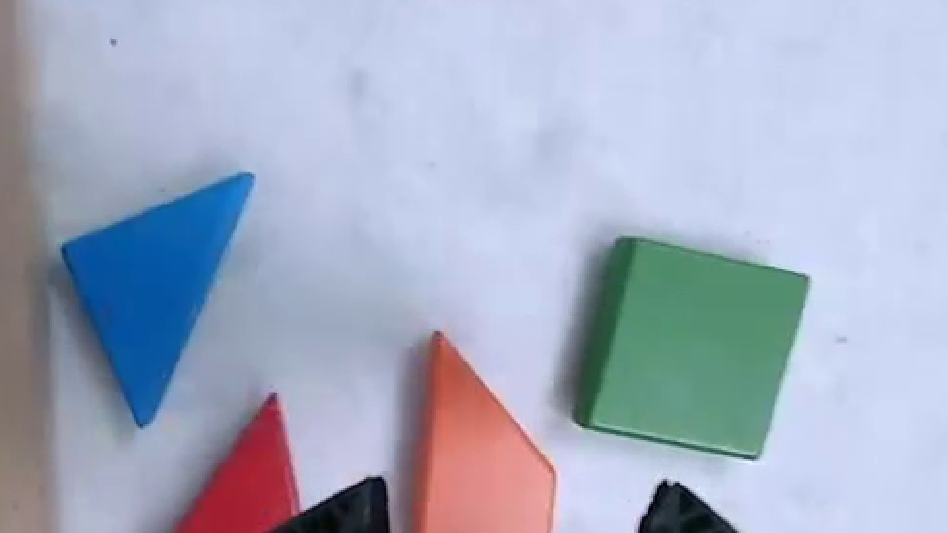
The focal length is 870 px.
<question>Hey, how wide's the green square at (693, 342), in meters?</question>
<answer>For the green square at (693, 342), the width is 0.036 meters.</answer>
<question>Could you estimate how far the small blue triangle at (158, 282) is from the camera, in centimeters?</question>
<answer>The depth of the small blue triangle at (158, 282) is 14.5 centimeters.</answer>
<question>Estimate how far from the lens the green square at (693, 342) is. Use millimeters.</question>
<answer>From where the picture was taken, the green square at (693, 342) is about 154 millimeters away.</answer>
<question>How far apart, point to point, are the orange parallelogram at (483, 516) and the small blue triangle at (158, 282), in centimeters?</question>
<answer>The actual distance between the orange parallelogram at (483, 516) and the small blue triangle at (158, 282) is close to 7.1 centimeters.</answer>
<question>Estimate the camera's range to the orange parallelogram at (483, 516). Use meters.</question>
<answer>The distance between the lens and the orange parallelogram at (483, 516) is 0.162 meters.</answer>
